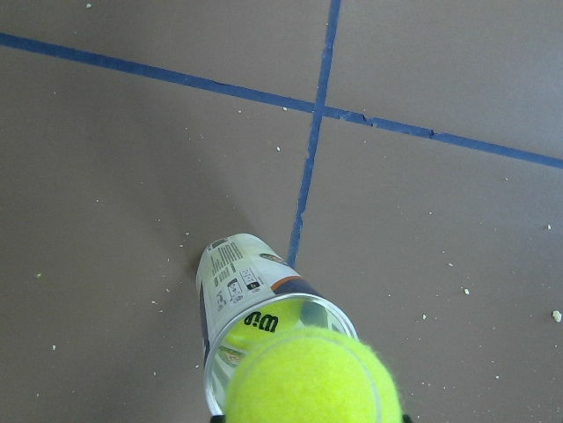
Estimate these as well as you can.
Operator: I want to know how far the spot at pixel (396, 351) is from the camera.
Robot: 17.6 in.
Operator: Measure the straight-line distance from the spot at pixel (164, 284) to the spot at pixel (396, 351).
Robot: 10.2 in.
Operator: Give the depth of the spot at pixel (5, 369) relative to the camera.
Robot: 14.2 in.
